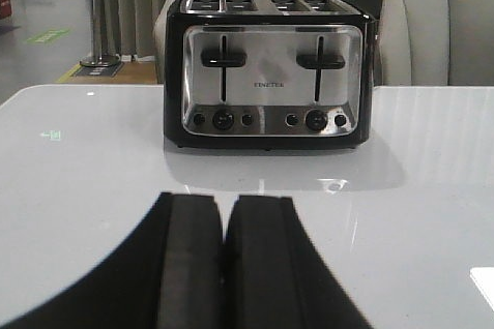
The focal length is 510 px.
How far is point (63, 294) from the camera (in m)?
0.077
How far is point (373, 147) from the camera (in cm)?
67.0
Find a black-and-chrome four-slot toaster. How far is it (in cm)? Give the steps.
Pixel: (270, 70)
Edge pixels: (165, 69), (371, 73)
Span in the image = sqrt((371 - 165)^2 + (73 - 69)^2) = 206 px
True span: about 25.0 cm
Depth = focal length * true span / span in the image = 510 * 25.0 / 206 = 61.9 cm
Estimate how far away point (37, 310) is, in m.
0.072
